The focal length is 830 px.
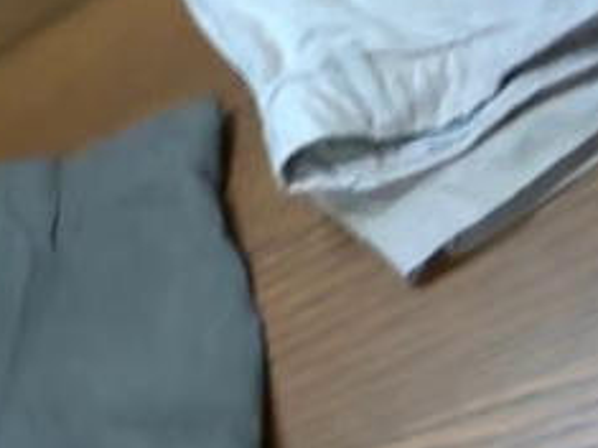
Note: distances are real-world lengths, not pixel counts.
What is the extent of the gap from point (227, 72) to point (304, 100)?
5.72 inches

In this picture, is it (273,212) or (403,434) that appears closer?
(403,434)

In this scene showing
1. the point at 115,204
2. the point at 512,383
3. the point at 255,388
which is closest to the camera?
the point at 512,383

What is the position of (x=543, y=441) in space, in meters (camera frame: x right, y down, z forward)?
(0.097, 0.087, 0.346)

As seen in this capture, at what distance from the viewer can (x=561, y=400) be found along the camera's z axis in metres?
0.349

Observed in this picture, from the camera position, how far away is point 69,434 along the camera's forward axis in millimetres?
446

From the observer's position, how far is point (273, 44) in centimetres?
40.5

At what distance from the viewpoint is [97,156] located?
1.724 feet

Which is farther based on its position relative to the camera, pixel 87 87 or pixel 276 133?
pixel 87 87

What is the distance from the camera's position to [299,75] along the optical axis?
0.388 meters

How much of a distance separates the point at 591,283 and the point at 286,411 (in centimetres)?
14.8

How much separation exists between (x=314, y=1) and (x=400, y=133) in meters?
0.082

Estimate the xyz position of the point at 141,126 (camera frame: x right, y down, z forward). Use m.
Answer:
(-0.102, -0.063, 0.521)

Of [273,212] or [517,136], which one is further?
[273,212]

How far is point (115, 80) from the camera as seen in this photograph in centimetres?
55.0

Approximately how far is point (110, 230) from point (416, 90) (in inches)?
8.19

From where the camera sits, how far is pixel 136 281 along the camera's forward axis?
47.1cm

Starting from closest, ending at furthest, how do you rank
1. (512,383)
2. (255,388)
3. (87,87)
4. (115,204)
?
(512,383)
(255,388)
(115,204)
(87,87)

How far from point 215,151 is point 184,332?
0.362 ft

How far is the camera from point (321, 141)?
386 mm

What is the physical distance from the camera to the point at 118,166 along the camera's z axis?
1.691ft

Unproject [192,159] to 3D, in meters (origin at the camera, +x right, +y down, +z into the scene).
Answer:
(-0.065, -0.039, 0.490)

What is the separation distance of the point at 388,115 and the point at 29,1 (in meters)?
0.336
